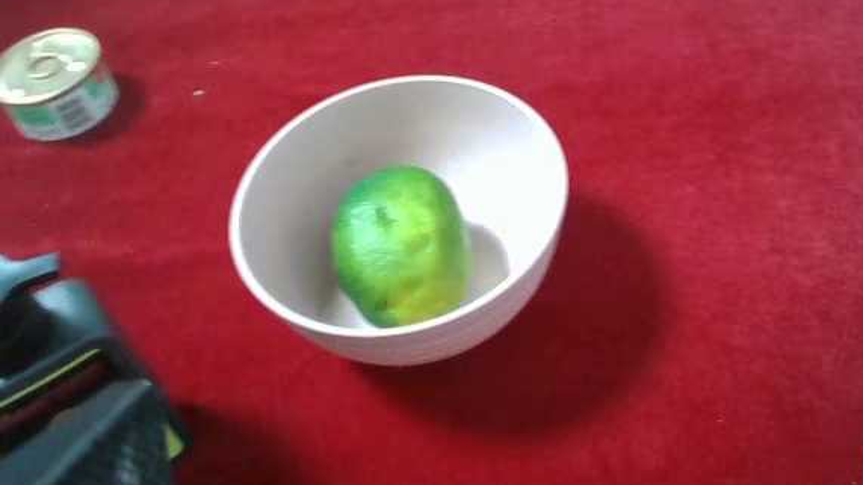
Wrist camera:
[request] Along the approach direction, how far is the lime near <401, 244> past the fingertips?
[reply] 26.9 cm
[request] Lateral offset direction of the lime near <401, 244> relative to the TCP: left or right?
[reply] left
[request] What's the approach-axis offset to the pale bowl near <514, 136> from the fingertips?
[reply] 32.2 cm
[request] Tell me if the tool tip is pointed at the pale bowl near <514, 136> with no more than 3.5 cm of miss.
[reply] no
